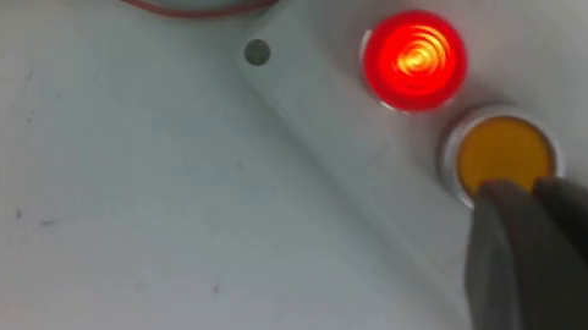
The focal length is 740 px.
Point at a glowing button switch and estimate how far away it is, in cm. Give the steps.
Location: (417, 59)
Endpoints: (362, 61), (466, 61)
Apparent span = 466 - 362 = 104 px
True span ~ 2.7 cm
Distance = focal length * true span / apparent span = 740 * 2.7 / 104 = 19.2 cm
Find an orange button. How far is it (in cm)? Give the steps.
Location: (500, 149)
Endpoints: (441, 166), (549, 135)
Apparent span = sqrt((549 - 441)**2 + (166 - 135)**2) = 112 px
True span ~ 2.9 cm
Distance = focal length * true span / apparent span = 740 * 2.9 / 112 = 19.2 cm
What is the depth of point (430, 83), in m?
0.19
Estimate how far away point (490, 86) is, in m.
0.20
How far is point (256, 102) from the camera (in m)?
0.28
